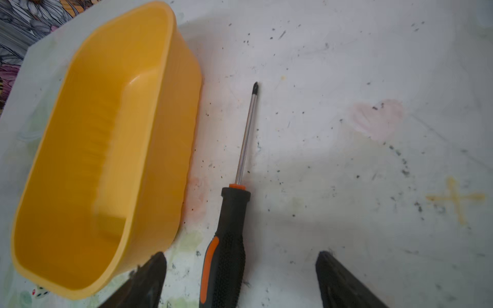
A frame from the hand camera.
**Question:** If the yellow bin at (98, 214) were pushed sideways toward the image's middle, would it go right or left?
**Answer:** Right.

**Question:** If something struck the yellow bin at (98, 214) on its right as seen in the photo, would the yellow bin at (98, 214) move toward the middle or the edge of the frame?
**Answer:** The edge.

